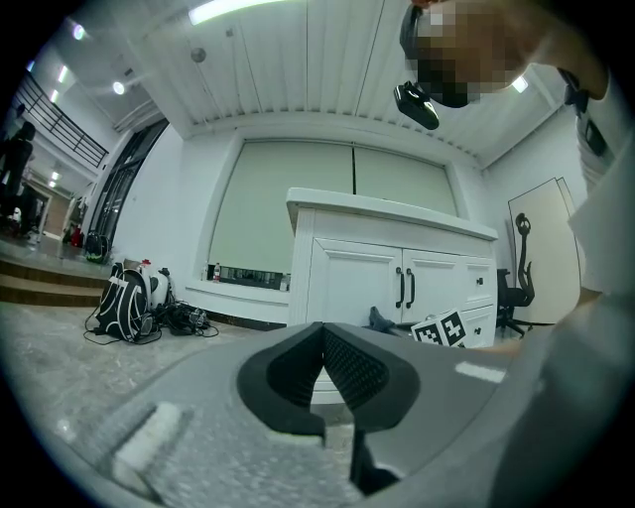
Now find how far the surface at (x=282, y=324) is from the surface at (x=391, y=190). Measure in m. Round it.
2.1

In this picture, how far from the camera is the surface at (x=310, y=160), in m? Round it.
1.8

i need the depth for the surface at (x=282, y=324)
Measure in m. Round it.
1.3

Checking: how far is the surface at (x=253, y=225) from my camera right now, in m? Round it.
1.6

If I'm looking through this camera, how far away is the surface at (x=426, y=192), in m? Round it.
1.8

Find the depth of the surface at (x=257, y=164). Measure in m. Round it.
1.8

